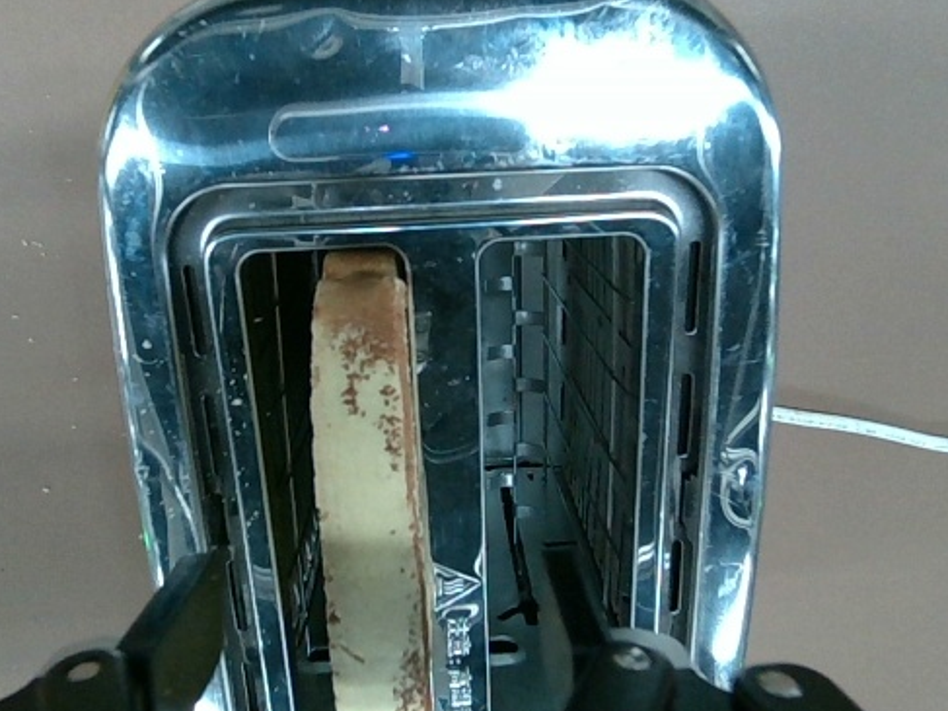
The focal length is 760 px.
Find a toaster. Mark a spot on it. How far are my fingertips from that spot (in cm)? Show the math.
Where the fingertips would meet: pixel (379, 581), depth ≈ 16.4 cm
Toaster: pixel (547, 129), depth ≈ 15.2 cm
Forward = object depth - fingertip depth = 15.2 - 16.4 = -1.2 cm
Right of the fingertips ≈ 3.5 cm
Down from the fingertips ≈ -9.5 cm
Distance = √(forward² + right² + down²) = √((-1.2)² + 3.5² + (-9.5)²) = 10.2 cm
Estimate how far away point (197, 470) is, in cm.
17.5
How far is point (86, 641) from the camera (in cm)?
40.7
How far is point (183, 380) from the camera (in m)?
0.169
